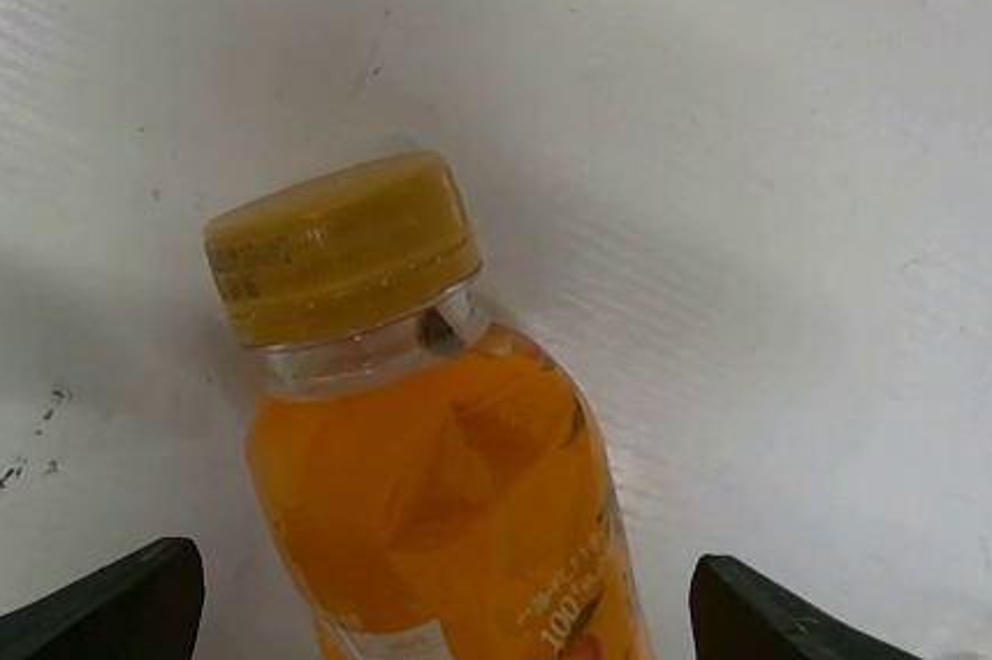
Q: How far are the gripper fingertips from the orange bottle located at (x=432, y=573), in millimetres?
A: about 17 millimetres
